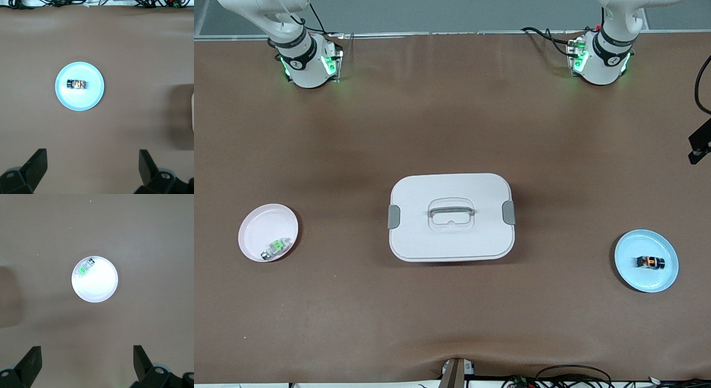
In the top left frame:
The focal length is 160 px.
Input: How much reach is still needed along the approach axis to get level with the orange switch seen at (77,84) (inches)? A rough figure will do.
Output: approx. 16 inches
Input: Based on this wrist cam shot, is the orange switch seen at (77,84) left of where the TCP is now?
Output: yes
